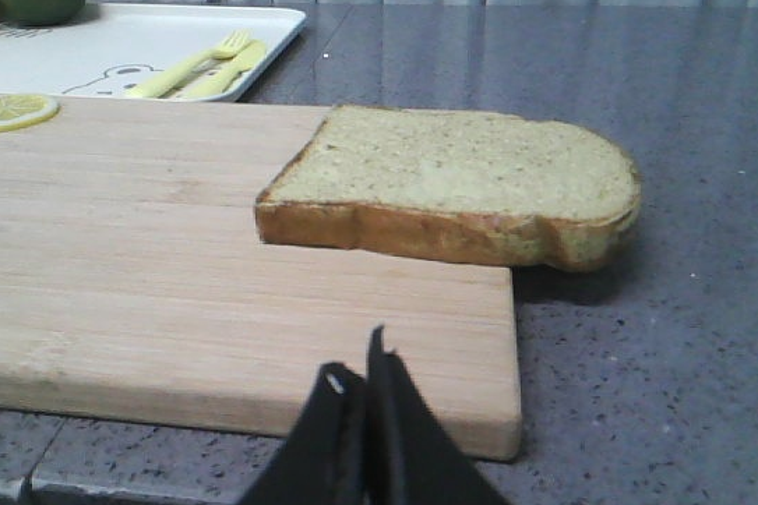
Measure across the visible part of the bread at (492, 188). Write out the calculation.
Physical span ≈ 14.0 cm
Edges: (279, 173), (639, 199)
Span in the image = √((639 - 279)² + (199 - 173)²) = 361 px
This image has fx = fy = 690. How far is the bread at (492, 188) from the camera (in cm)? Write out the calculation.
Depth = focal length × physical span / span in the image = 690 × 14.0 / 361 = 26.8 cm
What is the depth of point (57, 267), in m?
0.255
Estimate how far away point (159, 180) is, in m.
0.319
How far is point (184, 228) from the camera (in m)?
0.280
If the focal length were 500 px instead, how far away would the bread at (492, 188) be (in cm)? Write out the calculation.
Depth = focal length × physical span / span in the image = 500 × 14.0 / 361 = 19.4 cm
